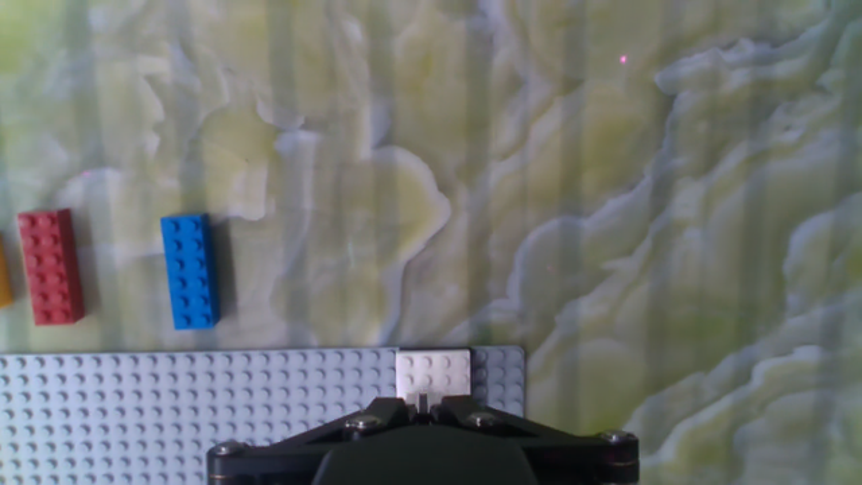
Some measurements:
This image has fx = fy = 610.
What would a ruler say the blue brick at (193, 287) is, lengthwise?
Roughly 4.6 centimeters at its longest.
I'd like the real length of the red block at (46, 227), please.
Roughly 4.6 centimeters.
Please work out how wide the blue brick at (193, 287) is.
I'd estimate 1.9 centimeters.
